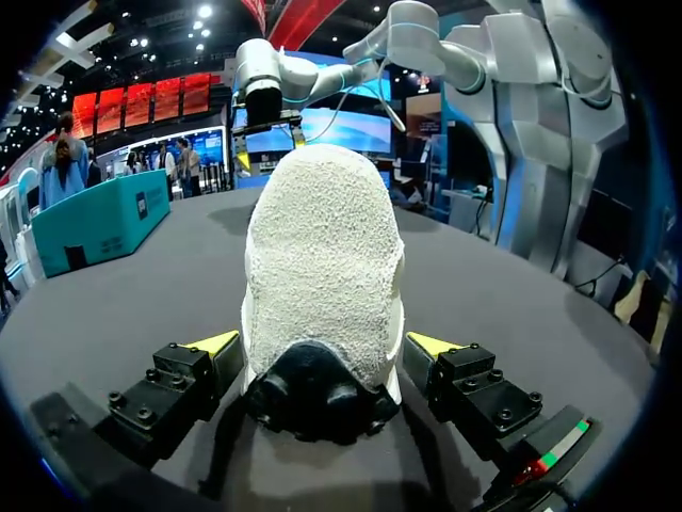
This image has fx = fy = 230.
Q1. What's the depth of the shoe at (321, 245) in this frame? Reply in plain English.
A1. In this image, the depth of the shoe at (321, 245) is roughly 60 mm.

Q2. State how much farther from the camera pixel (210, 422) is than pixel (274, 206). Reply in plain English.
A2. The additional distance from the camera to pixel (210, 422), beyond pixel (274, 206), is 27 mm.

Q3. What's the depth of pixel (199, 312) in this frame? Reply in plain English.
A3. Pixel (199, 312) lies at roughly 178 mm from the camera.

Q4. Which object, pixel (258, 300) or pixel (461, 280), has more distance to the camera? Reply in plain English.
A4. Of pixel (258, 300) and pixel (461, 280), the more distant from the viewpoint is pixel (461, 280).

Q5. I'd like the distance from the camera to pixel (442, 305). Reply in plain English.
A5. The camera is separated from pixel (442, 305) by 194 mm.

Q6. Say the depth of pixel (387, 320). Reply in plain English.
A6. From the lens, pixel (387, 320) is about 63 mm away.

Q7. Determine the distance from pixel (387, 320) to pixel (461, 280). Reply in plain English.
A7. The Euclidean distance from pixel (387, 320) to pixel (461, 280) measures 220 mm.

